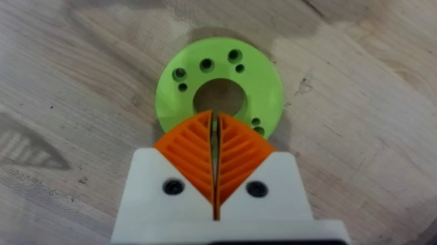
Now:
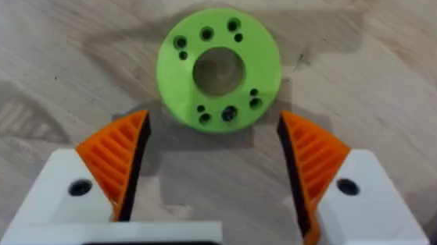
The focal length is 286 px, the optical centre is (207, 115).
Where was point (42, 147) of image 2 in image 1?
[42, 173]
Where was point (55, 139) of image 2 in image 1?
[55, 165]
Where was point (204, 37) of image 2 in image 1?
[204, 67]
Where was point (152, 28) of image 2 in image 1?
[150, 55]
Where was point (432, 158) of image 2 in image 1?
[431, 175]
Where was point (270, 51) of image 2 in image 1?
[272, 80]
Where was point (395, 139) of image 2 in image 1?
[395, 157]
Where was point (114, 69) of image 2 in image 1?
[111, 97]
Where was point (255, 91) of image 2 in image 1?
[257, 120]
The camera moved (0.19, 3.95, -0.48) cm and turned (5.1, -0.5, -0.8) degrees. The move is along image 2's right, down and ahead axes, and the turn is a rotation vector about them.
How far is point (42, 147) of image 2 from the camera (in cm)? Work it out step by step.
Same point in image 1: (42, 173)
Lens distortion: small
Corrected for the turn = (42, 173) rotated by (-5.1, 0.5, 0.8) degrees = (41, 197)
Shift in y = 197 − 147 = 50 px
Pixels from centre = 197 − 115 = 82 px
Depth = (focal length × move down − pixels from centre × move ahead) ÷ shift = (286 × 3.95 − 82 × (-0.48)) ÷ 50 = (1129.7 − (-39.36)) ÷ 50 = 1169.06 ÷ 50 = 23.4 cm
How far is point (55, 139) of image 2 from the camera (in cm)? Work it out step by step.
Same point in image 1: (55, 165)
Lens distortion: small
Corrected for the turn = (55, 165) rotated by (-5.1, 0.5, 0.8) degrees = (54, 189)
Shift in y = 189 − 139 = 50 px
Pixels from centre = 189 − 115 = 74 px
Depth = (focal length × move down − pixels from centre × move ahead) ÷ shift = (286 × 3.95 − 74 × (-0.48)) ÷ 50 = (1129.7 − (-35.52)) ÷ 50 = 1165.22 ÷ 50 = 23.3 cm
